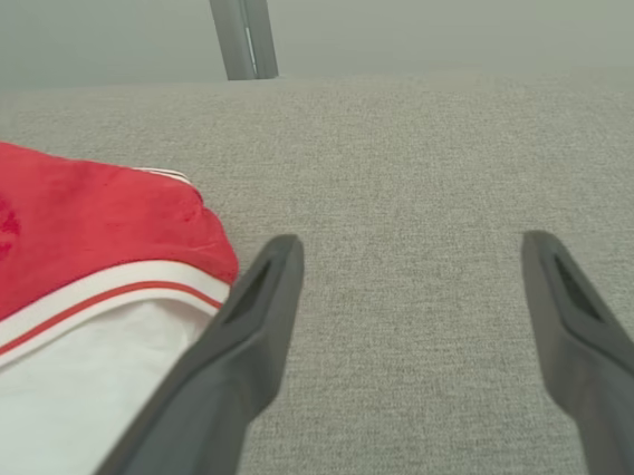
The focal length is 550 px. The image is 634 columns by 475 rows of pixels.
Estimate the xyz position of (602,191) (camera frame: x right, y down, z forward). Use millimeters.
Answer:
(155, -25, 282)

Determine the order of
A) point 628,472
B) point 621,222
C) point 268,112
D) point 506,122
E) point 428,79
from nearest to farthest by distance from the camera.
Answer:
point 628,472
point 621,222
point 506,122
point 268,112
point 428,79

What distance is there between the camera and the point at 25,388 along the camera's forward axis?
0.188 m

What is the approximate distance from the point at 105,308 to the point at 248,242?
0.287ft

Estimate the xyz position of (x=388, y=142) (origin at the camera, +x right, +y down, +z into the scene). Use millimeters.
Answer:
(45, -60, 341)

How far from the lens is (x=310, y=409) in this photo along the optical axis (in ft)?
0.667

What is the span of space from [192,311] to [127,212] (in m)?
0.049

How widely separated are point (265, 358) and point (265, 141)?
0.922 feet

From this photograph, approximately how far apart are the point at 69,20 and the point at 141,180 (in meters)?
0.626

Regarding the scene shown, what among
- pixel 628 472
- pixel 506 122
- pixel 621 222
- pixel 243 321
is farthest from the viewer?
pixel 506 122

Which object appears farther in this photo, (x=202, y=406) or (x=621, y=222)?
(x=621, y=222)

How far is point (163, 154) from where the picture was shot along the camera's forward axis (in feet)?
1.151

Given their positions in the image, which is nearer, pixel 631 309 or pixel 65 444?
pixel 65 444

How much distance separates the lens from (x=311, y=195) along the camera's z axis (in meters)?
0.300

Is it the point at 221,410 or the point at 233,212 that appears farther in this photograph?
the point at 233,212

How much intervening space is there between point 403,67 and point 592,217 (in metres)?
0.545

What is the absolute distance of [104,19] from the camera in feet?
2.463

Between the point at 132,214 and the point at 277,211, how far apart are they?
3.20 inches

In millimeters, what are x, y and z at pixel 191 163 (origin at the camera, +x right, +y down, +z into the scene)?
(-74, -44, 338)

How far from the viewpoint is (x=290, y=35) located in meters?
0.750

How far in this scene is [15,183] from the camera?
22.9 centimetres

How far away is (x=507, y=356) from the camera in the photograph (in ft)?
0.684

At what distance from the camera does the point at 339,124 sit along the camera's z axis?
368 millimetres
